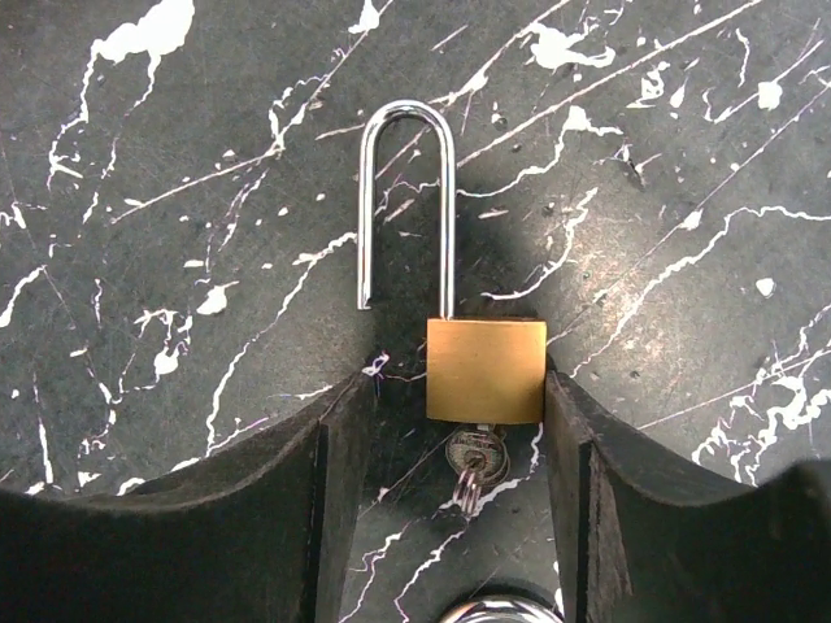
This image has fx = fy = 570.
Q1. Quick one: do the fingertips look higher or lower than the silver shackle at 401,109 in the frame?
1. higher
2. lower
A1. 2

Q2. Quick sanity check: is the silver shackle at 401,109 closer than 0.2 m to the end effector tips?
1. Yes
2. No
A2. 1

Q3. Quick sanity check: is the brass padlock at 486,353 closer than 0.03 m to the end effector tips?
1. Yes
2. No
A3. 1

